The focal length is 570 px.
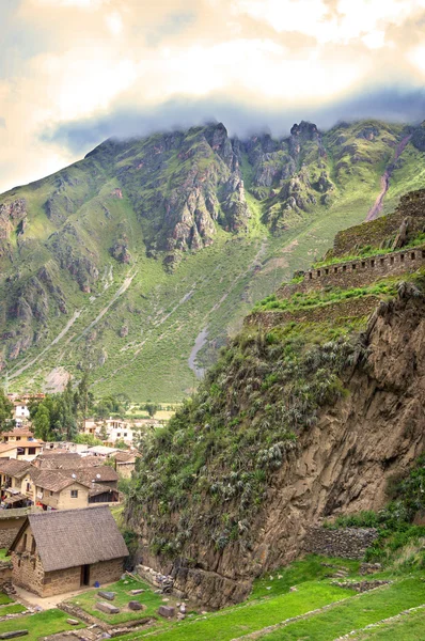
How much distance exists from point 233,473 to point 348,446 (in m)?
6.11

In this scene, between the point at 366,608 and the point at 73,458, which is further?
the point at 73,458

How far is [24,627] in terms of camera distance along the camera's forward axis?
2725 cm

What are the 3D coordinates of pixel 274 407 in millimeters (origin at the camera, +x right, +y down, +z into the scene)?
(3343, 4657, 30422)

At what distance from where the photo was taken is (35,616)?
28.9 meters

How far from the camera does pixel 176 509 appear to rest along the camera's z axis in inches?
1298

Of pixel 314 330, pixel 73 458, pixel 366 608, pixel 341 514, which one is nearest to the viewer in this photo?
pixel 366 608

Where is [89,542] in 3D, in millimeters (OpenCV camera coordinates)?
(-7587, 13629, 34969)

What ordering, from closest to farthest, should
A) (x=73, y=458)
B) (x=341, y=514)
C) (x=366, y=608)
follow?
(x=366, y=608)
(x=341, y=514)
(x=73, y=458)

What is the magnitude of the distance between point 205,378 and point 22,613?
18203mm

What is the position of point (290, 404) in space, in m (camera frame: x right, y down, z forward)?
(4.11, 4.39, 29.75)

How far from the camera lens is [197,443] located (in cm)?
3453

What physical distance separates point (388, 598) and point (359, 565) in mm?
5466

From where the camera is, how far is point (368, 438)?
28.4m

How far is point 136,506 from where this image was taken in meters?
37.2

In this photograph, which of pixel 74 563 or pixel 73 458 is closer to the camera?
pixel 74 563

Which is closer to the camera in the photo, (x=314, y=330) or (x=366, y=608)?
(x=366, y=608)

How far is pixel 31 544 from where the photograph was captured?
34.1m

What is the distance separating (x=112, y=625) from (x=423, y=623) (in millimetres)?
16239

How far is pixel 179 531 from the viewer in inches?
1239

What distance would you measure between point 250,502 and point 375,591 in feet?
28.0

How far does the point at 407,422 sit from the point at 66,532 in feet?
70.0

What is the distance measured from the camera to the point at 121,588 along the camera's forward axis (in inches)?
1288
